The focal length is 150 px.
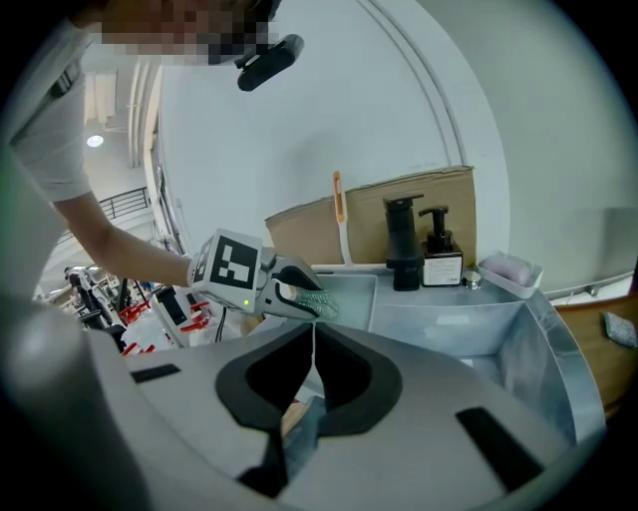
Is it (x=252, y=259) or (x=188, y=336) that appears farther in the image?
(x=188, y=336)

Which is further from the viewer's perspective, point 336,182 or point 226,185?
point 226,185

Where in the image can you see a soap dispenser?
[441,260]

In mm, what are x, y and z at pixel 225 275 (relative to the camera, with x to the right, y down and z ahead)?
(-97, 24, 141)

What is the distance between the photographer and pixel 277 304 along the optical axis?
0.684 feet

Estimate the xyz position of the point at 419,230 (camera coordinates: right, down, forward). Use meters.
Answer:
(0.210, -0.048, 0.280)

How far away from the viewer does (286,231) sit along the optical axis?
499 mm

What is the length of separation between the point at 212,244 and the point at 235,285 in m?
0.051

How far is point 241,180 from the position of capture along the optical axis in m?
0.542

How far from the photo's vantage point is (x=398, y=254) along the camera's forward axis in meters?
0.151

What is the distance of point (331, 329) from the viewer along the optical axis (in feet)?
0.302

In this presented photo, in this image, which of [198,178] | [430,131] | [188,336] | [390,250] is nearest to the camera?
[390,250]

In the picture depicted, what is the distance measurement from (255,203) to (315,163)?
0.297m

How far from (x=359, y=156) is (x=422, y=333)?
39.7 cm

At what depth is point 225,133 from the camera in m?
0.494

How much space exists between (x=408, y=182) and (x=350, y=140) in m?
0.171

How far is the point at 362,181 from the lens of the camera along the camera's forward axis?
333 millimetres

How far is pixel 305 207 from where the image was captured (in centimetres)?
42.7
